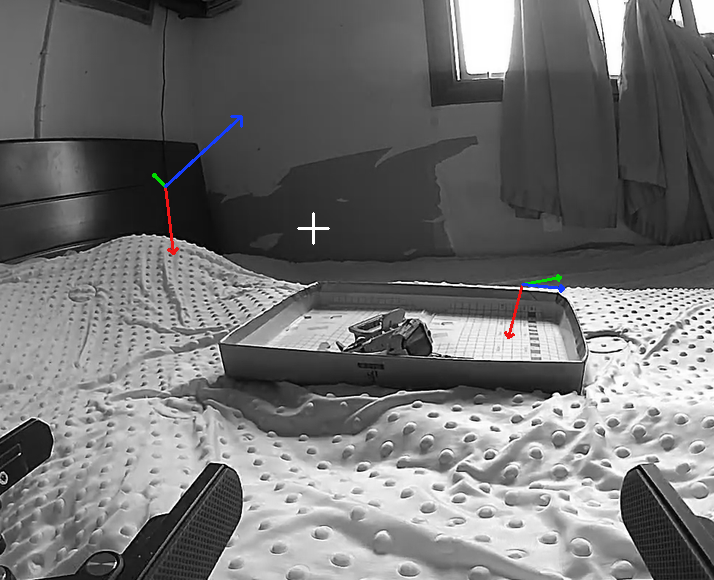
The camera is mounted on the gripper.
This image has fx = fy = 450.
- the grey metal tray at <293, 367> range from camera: 41.2 cm
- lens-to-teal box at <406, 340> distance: 38.0 cm
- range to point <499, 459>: 24.9 cm
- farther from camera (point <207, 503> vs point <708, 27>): Point <708, 27>
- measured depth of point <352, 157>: 145.4 cm
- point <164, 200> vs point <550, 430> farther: Point <164, 200>
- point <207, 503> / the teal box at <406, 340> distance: 29.7 cm
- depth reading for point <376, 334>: 44.8 cm
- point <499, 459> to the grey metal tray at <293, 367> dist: 22.0 cm
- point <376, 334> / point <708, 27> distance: 162.0 cm
